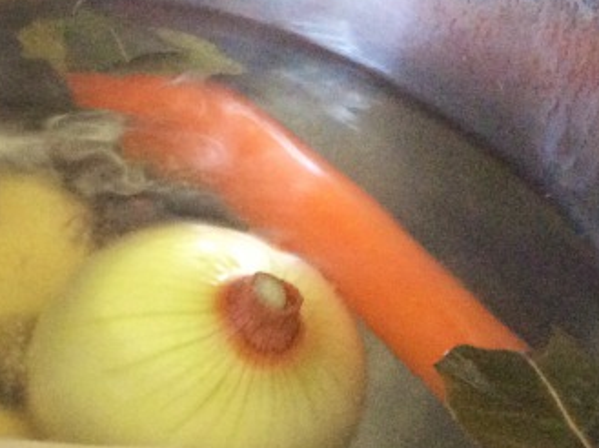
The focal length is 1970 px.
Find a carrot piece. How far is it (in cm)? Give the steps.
Position in the image: (301, 212)
Endpoints: (71, 73), (523, 350)
Size in pixels = sqrt((523 - 71)**2 + (350 - 73)**2) = 530 px
Physical size ~ 13.9 cm
Distance from the camera = focal length * physical size / size in pixels = 1970 * 13.9 / 530 = 51.7 cm
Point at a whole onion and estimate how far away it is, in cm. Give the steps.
Position in the image: (199, 346)
Endpoints: (31, 339), (363, 357)
Size in pixels = sqrt((363 - 31)**2 + (357 - 339)**2) = 332 px
Physical size ~ 7.3 cm
Distance from the camera = focal length * physical size / size in pixels = 1970 * 7.3 / 332 = 43.3 cm
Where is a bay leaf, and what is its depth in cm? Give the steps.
Position in the image: (121, 46)
Endpoints: (19, 33), (243, 68)
Size in pixels = sqrt((243 - 19)**2 + (68 - 33)**2) = 227 px
Physical size ~ 6.4 cm
Distance from the camera = focal length * physical size / size in pixels = 1970 * 6.4 / 227 = 55.5 cm
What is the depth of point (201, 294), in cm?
43.7
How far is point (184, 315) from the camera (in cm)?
43.3
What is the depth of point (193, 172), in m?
0.528
